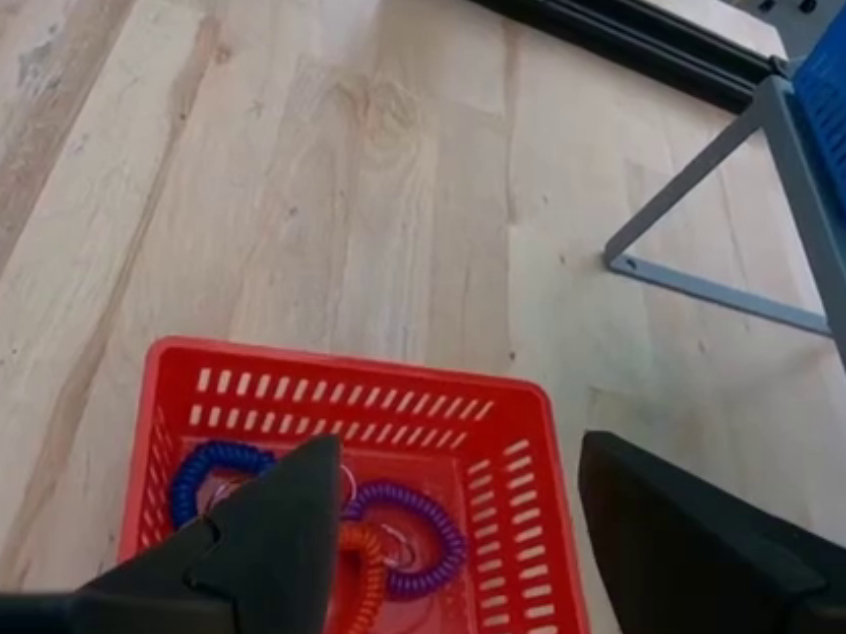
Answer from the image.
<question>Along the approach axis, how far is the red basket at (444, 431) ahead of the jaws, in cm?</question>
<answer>approx. 15.5 cm</answer>
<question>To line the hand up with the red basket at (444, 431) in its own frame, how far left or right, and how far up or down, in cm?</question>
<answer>right: 1.0 cm, then down: 7.8 cm</answer>
